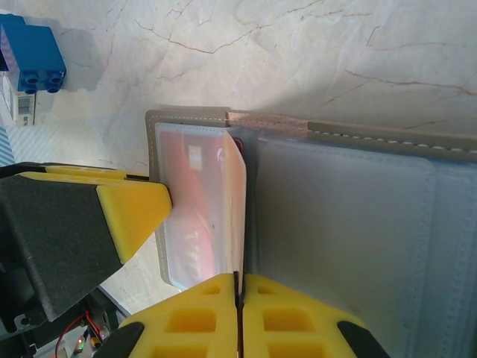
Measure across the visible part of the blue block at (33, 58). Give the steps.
Actual span ~ 5.1 cm
Opposite edges: (33, 25), (33, 92)
Apparent span = 92 - 25 = 67 px
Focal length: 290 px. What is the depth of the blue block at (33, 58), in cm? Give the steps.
Distance from the camera = focal length * actual span / apparent span = 290 * 5.1 / 67 = 22.1 cm
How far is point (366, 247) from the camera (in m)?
0.087
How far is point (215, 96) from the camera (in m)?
0.122
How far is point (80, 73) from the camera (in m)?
0.216
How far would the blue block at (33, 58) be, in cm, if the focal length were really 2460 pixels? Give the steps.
Distance from the camera = focal length * actual span / apparent span = 2460 * 5.1 / 67 = 187.3 cm
